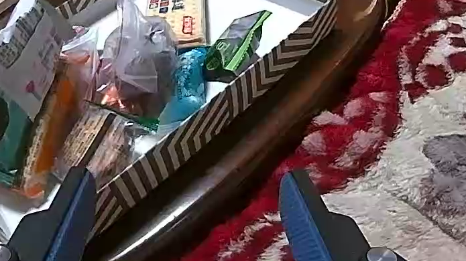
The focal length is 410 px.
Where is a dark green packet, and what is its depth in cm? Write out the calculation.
Position in the image: (230, 55)
Edge pixels: (207, 80), (268, 10)
Span in pixels = √((268 − 207)² + (80 − 10)²) = 93 px
Physical span ≈ 7.5 cm
Distance from the camera = focal length × physical span ÷ span in pixels = 410 × 7.5 ÷ 93 = 33.1 cm
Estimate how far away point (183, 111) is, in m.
0.292
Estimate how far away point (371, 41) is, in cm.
35.6
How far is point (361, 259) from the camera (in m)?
0.076
